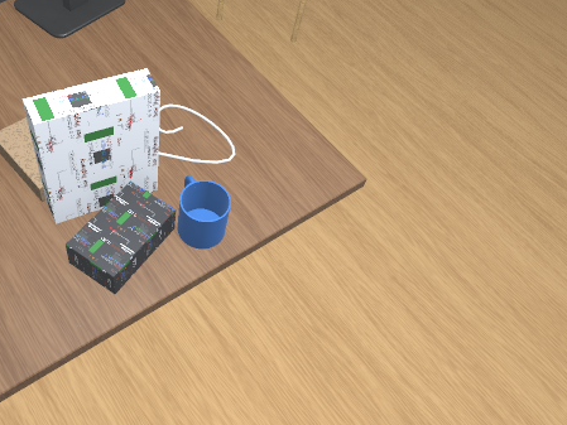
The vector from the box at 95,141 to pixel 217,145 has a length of 13.1 inches.
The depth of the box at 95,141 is 35.8 inches.
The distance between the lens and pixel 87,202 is 40.2 inches.
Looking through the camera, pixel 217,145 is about 47.2 inches away.
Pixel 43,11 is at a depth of 51.7 inches.
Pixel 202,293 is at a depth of 79.6 inches.
